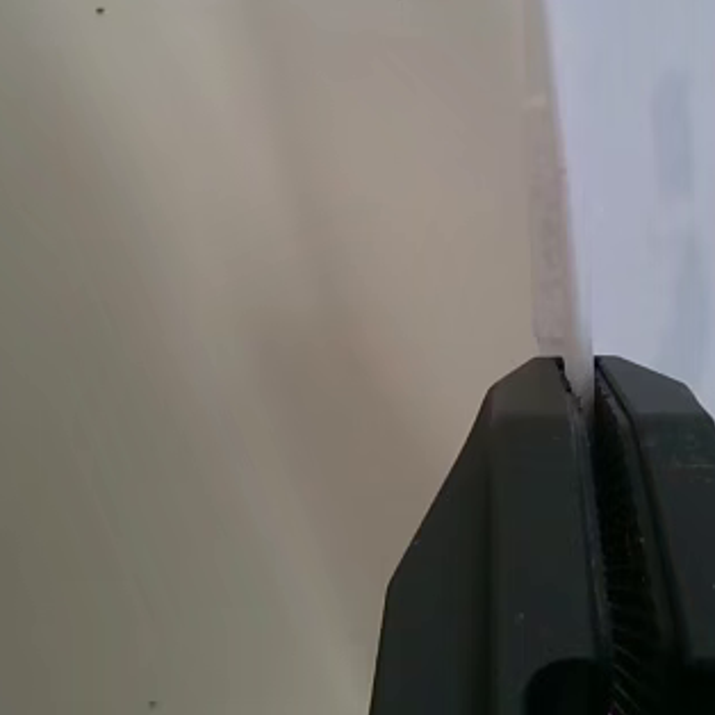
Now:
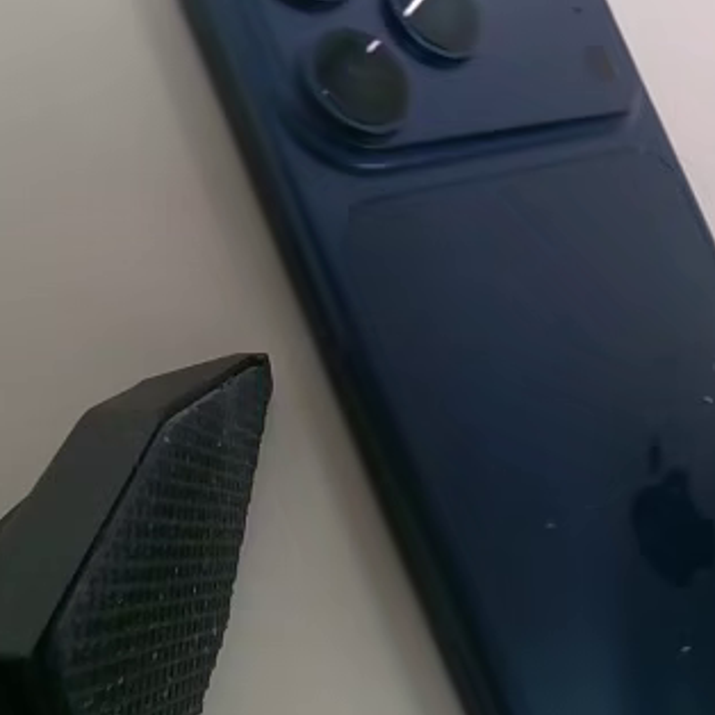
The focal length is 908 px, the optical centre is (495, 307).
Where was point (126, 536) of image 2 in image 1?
on the gripper
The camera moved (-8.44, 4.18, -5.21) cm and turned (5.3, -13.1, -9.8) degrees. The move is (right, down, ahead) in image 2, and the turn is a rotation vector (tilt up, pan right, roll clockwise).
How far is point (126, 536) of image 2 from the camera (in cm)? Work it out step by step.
Match in image 1: it moves with the camera, so can't triangulate
Depth: about 6.5 cm
